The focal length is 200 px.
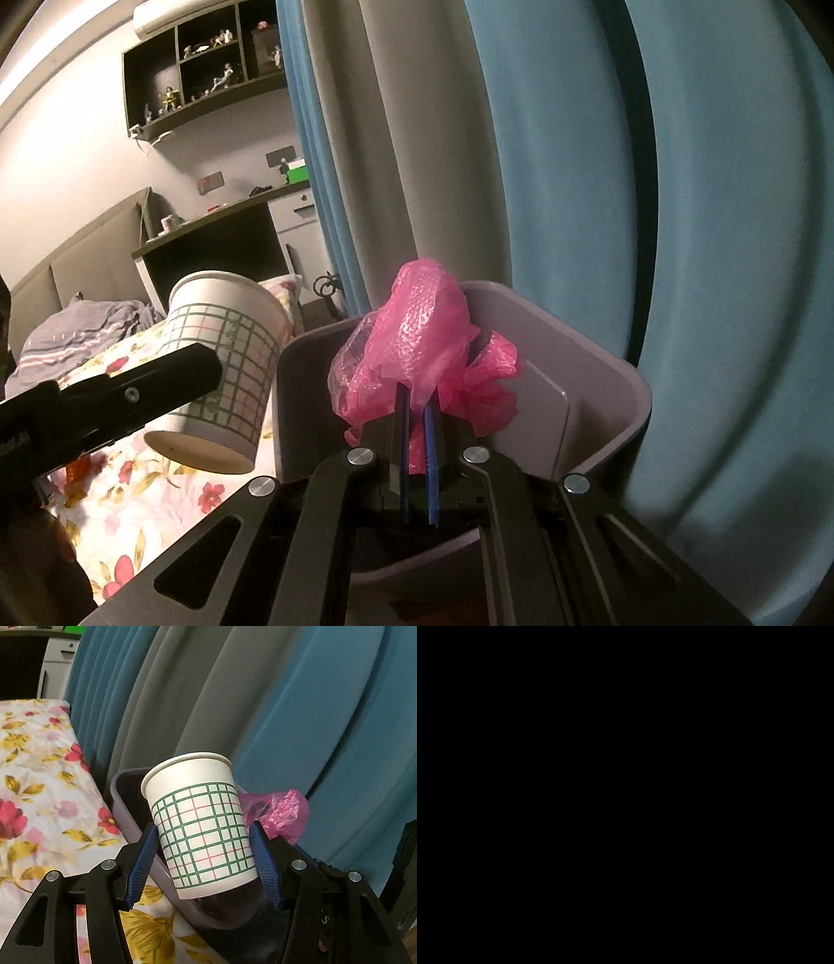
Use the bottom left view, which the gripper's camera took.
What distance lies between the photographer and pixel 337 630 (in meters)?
0.181

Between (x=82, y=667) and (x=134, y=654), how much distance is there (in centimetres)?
61.8

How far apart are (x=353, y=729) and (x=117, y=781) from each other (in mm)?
350

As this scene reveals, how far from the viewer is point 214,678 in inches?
12.03

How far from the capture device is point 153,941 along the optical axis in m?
0.148

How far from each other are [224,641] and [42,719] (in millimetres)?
407

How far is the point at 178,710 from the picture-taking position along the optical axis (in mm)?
380

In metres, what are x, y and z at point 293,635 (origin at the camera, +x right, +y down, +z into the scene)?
(0.152, -0.273, 0.242)

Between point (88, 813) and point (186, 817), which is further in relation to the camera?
point (88, 813)

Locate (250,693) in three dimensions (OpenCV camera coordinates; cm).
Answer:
(7.5, -17.6, 31.3)

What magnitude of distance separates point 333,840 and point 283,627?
361 millimetres

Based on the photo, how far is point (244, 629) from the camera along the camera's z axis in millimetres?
247

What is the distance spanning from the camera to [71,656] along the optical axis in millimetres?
755

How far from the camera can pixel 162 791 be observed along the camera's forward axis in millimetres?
109

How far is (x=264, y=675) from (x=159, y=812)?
0.308 m

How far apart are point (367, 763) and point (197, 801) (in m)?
0.256

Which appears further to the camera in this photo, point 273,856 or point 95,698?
point 95,698

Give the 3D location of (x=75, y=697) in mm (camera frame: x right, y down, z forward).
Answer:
(-676, -480, 759)

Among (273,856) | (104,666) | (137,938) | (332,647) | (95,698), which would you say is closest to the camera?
(273,856)

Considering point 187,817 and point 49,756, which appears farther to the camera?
point 49,756

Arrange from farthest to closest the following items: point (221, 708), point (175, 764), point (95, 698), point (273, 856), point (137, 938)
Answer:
point (95, 698)
point (221, 708)
point (137, 938)
point (175, 764)
point (273, 856)

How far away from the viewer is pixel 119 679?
0.400 meters

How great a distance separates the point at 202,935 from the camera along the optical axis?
0.175m
